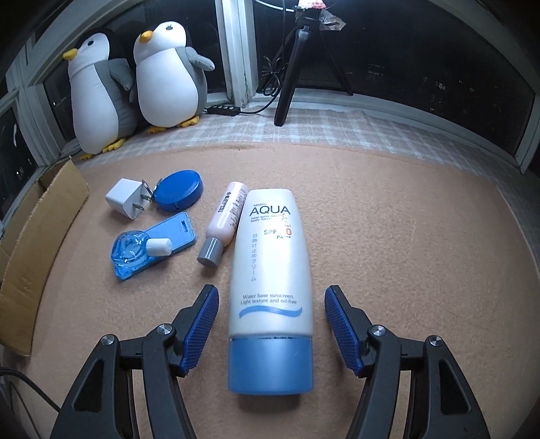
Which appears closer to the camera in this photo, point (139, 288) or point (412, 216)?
point (139, 288)

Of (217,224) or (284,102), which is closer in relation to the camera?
(217,224)

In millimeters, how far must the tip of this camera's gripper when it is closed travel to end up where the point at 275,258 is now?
31

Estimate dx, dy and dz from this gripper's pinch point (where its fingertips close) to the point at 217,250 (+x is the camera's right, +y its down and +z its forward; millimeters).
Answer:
(-37, -26, 10)

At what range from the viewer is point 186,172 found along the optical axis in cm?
19.5

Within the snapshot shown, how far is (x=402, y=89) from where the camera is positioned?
29.5 centimetres

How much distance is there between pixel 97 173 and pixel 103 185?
7.0cm

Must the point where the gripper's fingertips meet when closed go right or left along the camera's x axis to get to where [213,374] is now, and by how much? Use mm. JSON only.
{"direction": "left", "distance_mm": 36}

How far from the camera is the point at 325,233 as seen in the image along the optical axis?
159mm

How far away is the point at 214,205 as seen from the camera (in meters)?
0.18

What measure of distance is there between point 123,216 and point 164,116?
20.4 centimetres

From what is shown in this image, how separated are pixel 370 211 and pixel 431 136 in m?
0.30

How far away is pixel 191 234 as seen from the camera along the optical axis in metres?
0.16

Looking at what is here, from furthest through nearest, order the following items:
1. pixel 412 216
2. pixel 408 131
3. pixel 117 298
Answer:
1. pixel 408 131
2. pixel 412 216
3. pixel 117 298

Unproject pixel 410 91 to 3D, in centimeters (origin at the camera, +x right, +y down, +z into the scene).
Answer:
(30.1, -30.9, 29.2)

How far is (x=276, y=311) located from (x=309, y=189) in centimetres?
12.8

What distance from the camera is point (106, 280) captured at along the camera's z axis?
0.14 meters

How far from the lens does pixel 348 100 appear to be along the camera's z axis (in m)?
0.32

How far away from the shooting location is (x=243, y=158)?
224 mm

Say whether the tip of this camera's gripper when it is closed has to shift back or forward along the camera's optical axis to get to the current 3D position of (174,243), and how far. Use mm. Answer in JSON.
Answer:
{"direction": "forward", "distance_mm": 25}

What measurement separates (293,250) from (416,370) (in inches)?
3.47

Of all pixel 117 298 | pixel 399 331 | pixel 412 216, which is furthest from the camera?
pixel 412 216

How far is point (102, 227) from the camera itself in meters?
0.18

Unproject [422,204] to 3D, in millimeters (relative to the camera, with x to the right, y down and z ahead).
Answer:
(157, -31, 174)

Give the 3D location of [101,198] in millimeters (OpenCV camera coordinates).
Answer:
(-229, -49, 208)

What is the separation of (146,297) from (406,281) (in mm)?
195
